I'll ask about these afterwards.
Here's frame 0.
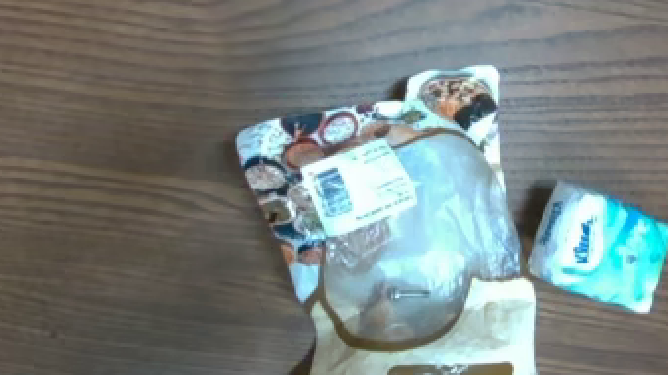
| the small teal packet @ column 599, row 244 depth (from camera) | 33.3 centimeters |
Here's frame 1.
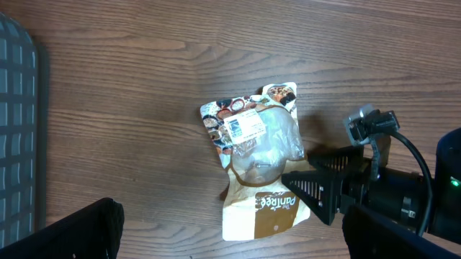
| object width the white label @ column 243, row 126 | 4.9 centimeters |
